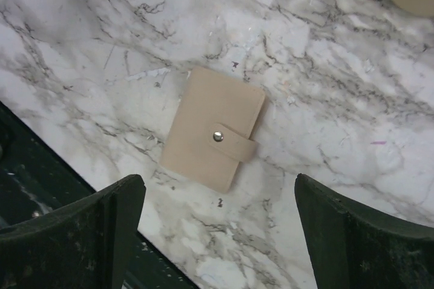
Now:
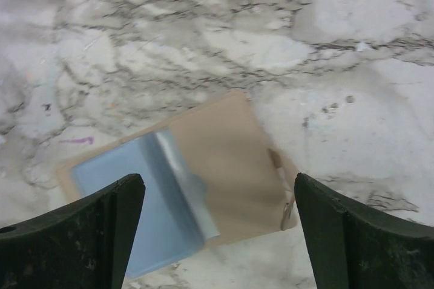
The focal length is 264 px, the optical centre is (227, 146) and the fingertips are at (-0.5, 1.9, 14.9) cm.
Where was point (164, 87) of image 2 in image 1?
[334, 85]
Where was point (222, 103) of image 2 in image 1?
[377, 116]
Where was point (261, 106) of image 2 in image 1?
[409, 132]
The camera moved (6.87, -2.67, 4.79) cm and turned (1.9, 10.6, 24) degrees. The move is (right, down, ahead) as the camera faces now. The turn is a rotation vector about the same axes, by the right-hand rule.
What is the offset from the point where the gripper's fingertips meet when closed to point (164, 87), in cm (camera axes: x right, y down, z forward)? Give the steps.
In image 1: (334, 85)
Lens distortion: small
Without the rotation = (334, 85) rotated by (-1.9, -10.6, -24) degrees = (251, 70)
Shift in x = 251 - 164 = 87 px
Pixels from centre = 251 - 227 = 24 px
Depth = (focal length · move right - pixels from centre · move ahead) / shift = (264 · 6.87 - 24 · 4.79) / 87 = (1813.68 - 114.96) / 87 = 1698.72 / 87 = 19.5 cm
Right of the camera = (x - centre x) · depth / focal length = (164 - 227) · 19.5 / 264 = -4.7 cm
Down from the camera = (y - centre y) · depth / focal length = (87 - 146) · 19.5 / 264 = -4.4 cm
From the fingertips = (right, down, depth) - fingertips = (-4.7, -4.4, 19.5) - (-0.5, 1.9, 14.9) = (-4.2, -6.3, 4.6) cm
Would closing now pinch that exact spot? no
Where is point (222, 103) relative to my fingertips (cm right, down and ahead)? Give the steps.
In image 1: (377, 116)
Lens distortion: small
Without the rotation = (377, 116) rotated by (-1.9, -10.6, -24) degrees = (298, 82)
Shift in x = 298 - 222 = 76 px
Pixels from centre = 298 - 227 = 71 px
Depth = (focal length · move right - pixels from centre · move ahead) / shift = (264 · 6.87 - 71 · 4.79) / 76 = (1813.68 - 340.09) / 76 = 1473.59 / 76 = 19.4 cm
Right of the camera = (x - centre x) · depth / focal length = (222 - 227) · 19.4 / 264 = -0.4 cm
Down from the camera = (y - centre y) · depth / focal length = (103 - 146) · 19.4 / 264 = -3.2 cm
From the fingertips = (right, down, depth) - fingertips = (-0.4, -3.2, 19.4) - (-0.5, 1.9, 14.9) = (0.1, -5.1, 4.5) cm
Would closing now pinch that exact spot? no
